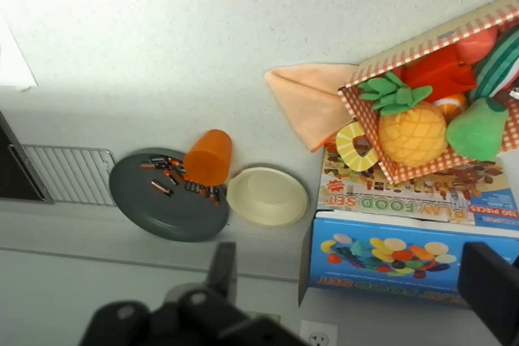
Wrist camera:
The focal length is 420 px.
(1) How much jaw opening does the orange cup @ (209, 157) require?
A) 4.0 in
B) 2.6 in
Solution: A
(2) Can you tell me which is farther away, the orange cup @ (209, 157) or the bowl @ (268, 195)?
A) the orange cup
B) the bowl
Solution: B
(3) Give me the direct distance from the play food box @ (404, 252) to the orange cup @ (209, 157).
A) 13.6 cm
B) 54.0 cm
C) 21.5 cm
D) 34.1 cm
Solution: D
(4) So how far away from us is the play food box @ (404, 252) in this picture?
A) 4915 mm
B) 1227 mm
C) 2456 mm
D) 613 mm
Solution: D
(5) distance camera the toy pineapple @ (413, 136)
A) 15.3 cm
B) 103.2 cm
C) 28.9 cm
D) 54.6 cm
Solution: D
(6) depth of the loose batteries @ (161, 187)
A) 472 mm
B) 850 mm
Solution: B
